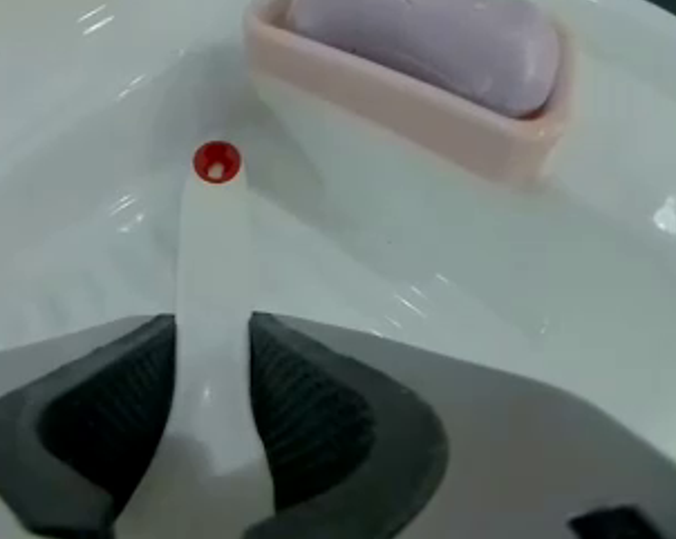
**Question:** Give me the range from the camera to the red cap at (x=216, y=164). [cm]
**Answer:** Looks like 13.1 cm.

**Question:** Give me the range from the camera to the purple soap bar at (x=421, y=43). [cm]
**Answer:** Looks like 9.3 cm.

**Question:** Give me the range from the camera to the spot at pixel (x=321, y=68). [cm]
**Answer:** Looks like 10.6 cm.

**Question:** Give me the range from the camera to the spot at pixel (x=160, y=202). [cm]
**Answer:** Looks like 13.5 cm.

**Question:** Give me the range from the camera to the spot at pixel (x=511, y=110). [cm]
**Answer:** Looks like 9.3 cm.

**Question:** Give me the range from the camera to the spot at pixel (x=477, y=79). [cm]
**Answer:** Looks like 9.2 cm.

